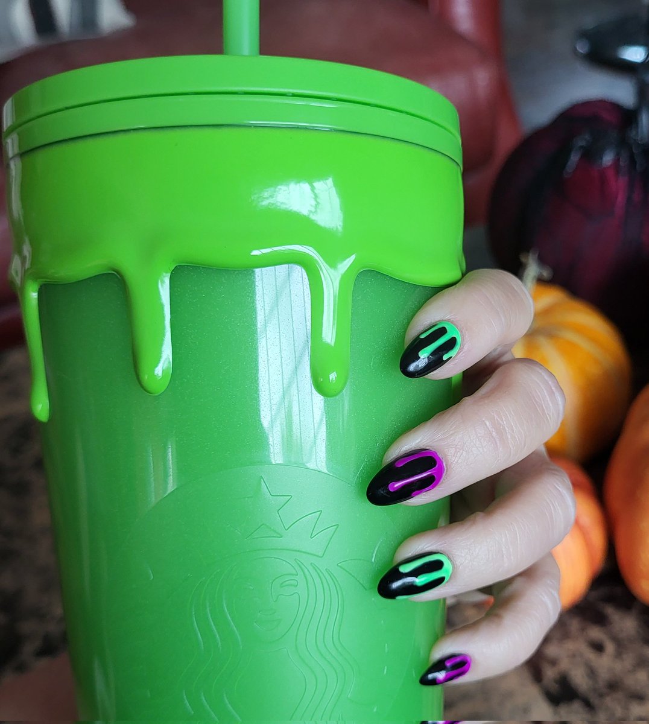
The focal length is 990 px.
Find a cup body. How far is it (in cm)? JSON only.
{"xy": [235, 413], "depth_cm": 19.8}
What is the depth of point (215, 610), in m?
0.207
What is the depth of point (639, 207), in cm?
40.7
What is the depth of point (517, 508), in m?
0.246
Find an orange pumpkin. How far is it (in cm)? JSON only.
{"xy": [580, 369], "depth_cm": 36.7}
